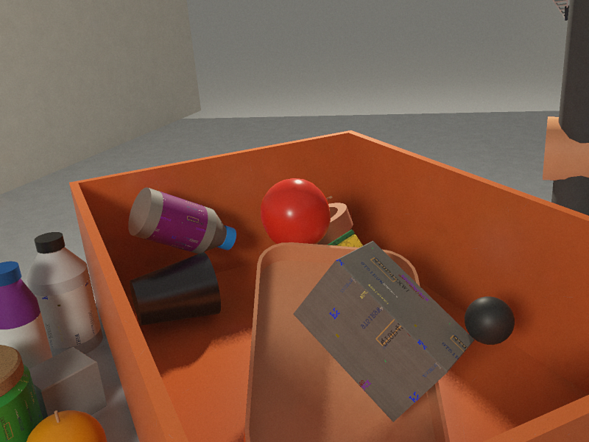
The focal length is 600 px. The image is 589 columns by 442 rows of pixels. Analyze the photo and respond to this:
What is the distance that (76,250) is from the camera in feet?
9.096

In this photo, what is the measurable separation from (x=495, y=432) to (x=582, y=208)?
1.327 ft

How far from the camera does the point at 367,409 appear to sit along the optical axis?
0.513 meters

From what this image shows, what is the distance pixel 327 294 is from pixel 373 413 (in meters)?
0.113

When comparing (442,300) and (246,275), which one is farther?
(246,275)

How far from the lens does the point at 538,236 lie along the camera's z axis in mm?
575

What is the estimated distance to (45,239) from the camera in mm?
657

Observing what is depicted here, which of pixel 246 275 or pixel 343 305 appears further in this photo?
pixel 246 275

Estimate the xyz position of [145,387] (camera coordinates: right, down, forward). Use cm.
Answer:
(-8.7, 9.8, 35.1)

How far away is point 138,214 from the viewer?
0.710 meters

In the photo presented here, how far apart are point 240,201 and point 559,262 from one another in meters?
0.431

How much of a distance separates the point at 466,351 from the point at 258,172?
0.369 meters

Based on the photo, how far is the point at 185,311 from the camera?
0.703m

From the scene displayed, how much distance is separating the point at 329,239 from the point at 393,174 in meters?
0.136

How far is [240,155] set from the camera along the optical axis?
2.673ft

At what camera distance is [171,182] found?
2.578ft

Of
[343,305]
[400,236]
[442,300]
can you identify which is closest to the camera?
[343,305]

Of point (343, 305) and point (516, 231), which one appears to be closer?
point (343, 305)

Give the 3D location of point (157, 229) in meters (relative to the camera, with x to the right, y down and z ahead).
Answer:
(-0.159, 0.010, 0.698)

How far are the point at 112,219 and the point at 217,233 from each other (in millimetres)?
142

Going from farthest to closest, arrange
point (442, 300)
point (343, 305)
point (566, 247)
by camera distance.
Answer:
1. point (442, 300)
2. point (566, 247)
3. point (343, 305)

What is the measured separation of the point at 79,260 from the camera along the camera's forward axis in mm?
681

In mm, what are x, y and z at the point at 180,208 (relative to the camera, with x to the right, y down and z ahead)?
(-135, -15, 714)
